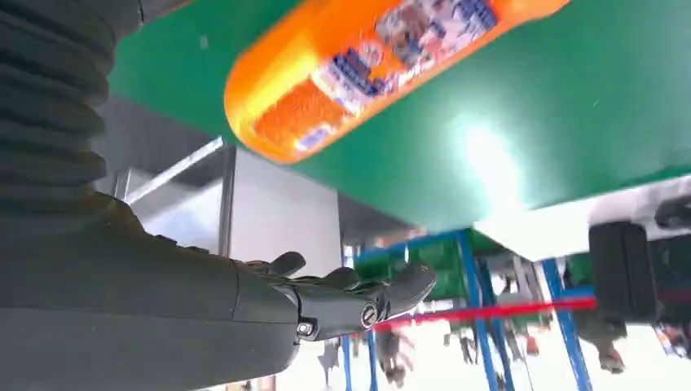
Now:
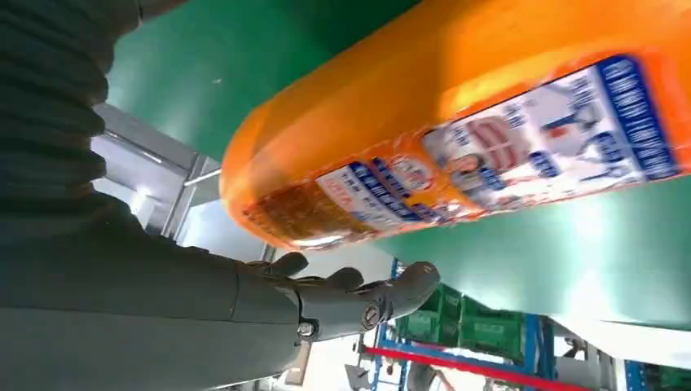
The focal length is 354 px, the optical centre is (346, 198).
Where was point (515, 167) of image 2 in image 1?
[424, 34]
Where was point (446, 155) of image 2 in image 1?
[389, 34]
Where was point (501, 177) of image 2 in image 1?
[419, 42]
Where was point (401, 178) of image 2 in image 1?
[365, 60]
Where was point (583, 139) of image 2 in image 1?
[451, 8]
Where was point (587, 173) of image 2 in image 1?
[458, 31]
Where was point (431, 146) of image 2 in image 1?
[380, 30]
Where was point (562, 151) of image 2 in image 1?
[444, 18]
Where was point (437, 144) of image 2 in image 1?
[383, 27]
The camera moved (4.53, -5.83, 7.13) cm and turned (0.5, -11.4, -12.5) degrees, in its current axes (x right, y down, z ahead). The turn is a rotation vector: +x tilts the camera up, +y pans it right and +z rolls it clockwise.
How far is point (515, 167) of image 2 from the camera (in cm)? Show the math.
Match in image 1: (424, 34)
Lens distortion: small
Corrected for the turn = (424, 34) rotated by (-0.5, 11.4, 12.5) degrees = (538, 55)
Shift in y = 55 - 167 = -112 px
Pixels from centre = 55 - 198 = -143 px
Depth = (focal length × move down - pixels from centre × move ahead) / shift = (354 × (-5.83) - (-143) × 7.13) / (-112) = (-2063.82 - (-1019.59)) / (-112) = -1044.23 / (-112) = 9.3 cm
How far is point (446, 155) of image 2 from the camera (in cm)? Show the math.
Match in image 1: (389, 34)
Lens distortion: small
Corrected for the turn = (389, 34) rotated by (-0.5, 11.4, 12.5) degrees = (499, 50)
Shift in y = 50 - 155 = -105 px
Pixels from centre = 50 - 198 = -148 px
Depth = (focal length × move down - pixels from centre × move ahead) / shift = (354 × (-5.83) - (-148) × 7.13) / (-105) = (-2063.82 - (-1055.24)) / (-105) = -1008.58 / (-105) = 9.6 cm
